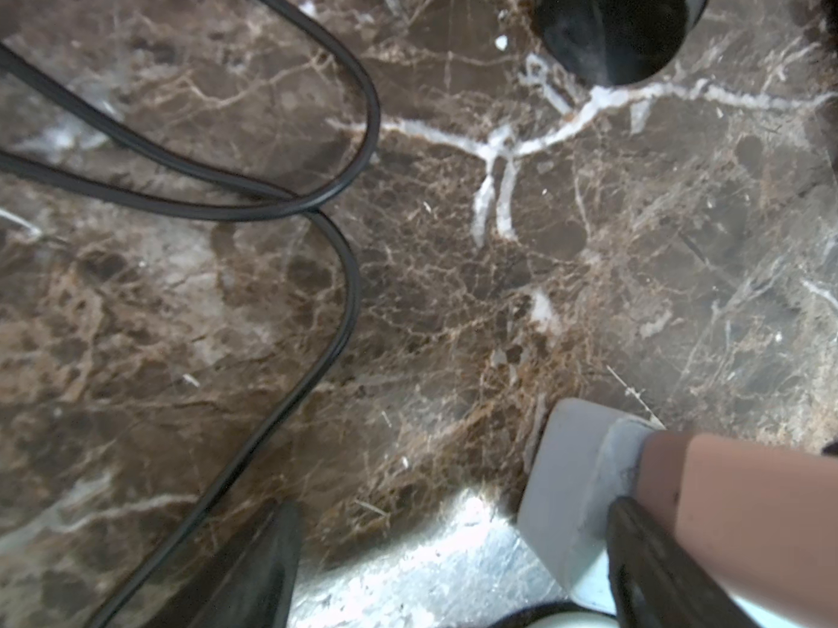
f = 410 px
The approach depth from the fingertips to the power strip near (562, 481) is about 1.2cm.
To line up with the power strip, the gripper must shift right.
